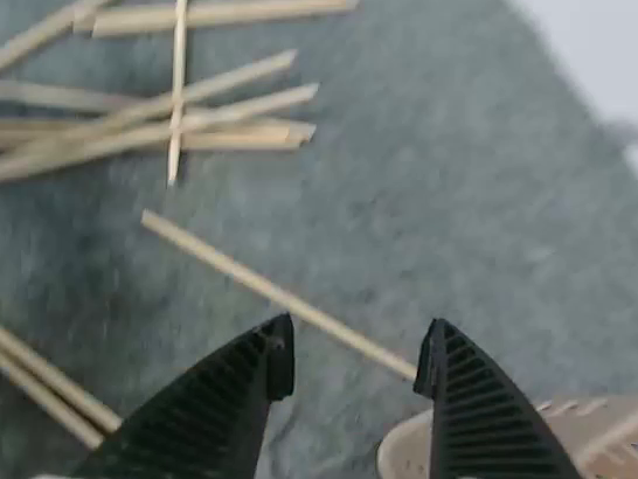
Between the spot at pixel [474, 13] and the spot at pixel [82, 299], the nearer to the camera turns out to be the spot at pixel [82, 299].
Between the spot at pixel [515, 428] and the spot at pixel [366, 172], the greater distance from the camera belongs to the spot at pixel [366, 172].
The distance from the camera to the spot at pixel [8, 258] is 27cm.
